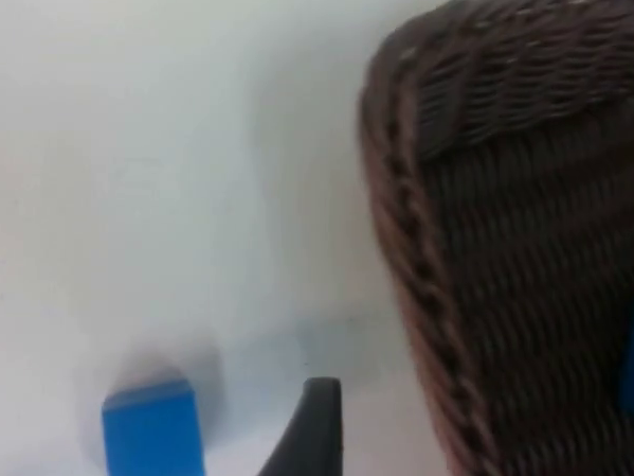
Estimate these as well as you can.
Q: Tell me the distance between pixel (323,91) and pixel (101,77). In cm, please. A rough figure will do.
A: about 8 centimeters
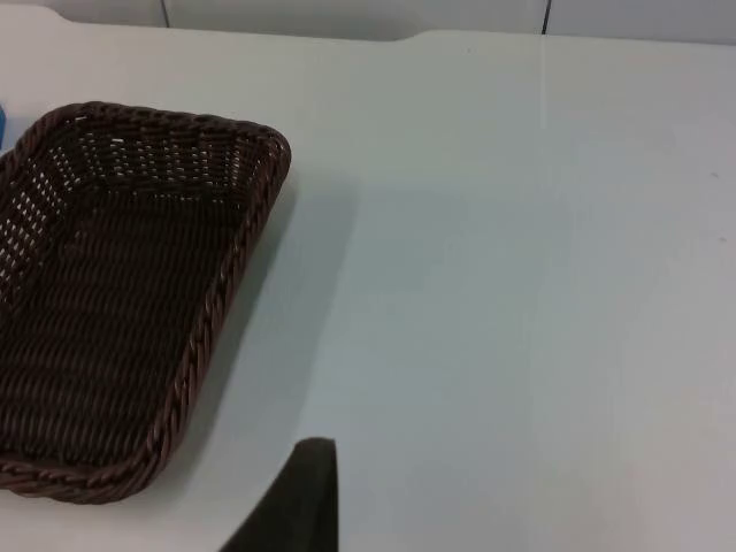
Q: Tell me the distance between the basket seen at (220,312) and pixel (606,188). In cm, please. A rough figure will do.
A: about 34 centimeters
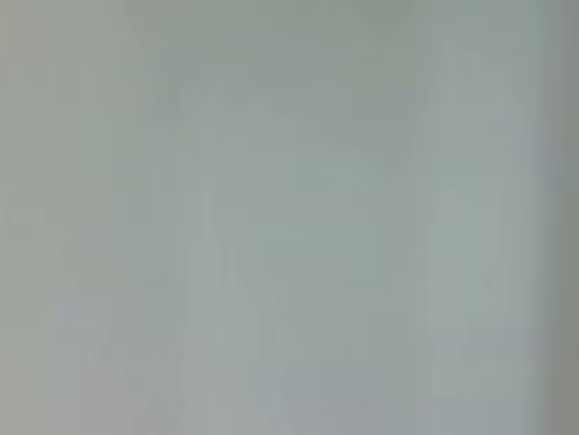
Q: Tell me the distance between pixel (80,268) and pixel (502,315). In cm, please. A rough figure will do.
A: about 9 centimeters
